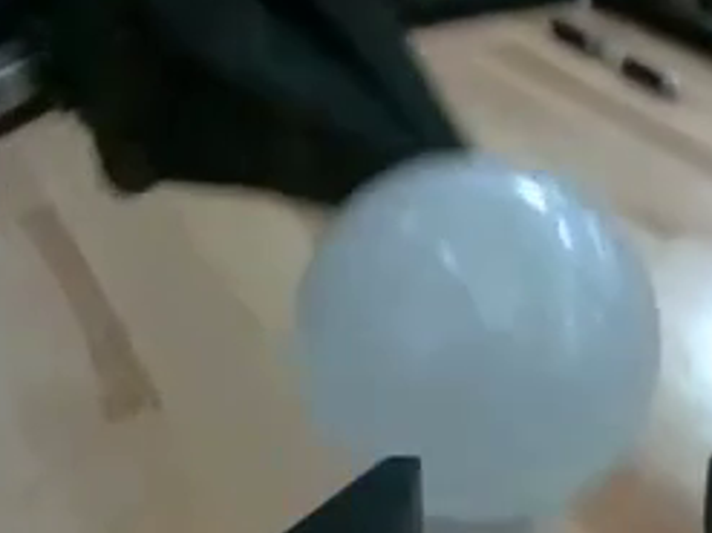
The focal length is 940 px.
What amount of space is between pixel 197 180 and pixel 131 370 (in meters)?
0.177

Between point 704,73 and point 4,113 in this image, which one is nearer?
point 4,113

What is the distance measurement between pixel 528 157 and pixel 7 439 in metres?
0.290

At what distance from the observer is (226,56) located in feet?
0.577

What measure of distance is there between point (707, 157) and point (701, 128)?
36 millimetres

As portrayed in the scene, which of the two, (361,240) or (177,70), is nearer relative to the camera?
(361,240)

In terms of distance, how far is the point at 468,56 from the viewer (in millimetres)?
630

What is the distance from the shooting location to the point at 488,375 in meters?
0.124

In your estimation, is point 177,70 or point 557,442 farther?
point 177,70

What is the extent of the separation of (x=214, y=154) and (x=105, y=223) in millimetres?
279

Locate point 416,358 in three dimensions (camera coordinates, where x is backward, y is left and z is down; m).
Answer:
(-0.126, -0.008, 0.012)

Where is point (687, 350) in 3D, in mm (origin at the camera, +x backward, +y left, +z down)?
(-347, -128, 32)

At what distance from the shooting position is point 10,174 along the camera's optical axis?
1.669 feet

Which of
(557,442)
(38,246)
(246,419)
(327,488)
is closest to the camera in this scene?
(557,442)

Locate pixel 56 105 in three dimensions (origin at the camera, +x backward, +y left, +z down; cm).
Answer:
(-19.6, 5.7, -3.1)

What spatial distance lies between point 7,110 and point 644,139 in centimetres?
39.2

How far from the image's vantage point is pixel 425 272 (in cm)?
13.0

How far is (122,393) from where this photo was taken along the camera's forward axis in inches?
13.81

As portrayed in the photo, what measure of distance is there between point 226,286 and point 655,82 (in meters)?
0.315

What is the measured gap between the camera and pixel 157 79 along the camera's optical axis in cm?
18.5

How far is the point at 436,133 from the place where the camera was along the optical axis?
176 mm

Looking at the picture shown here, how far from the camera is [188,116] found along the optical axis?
0.190m

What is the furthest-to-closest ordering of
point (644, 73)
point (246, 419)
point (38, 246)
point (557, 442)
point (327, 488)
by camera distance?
1. point (644, 73)
2. point (38, 246)
3. point (246, 419)
4. point (327, 488)
5. point (557, 442)
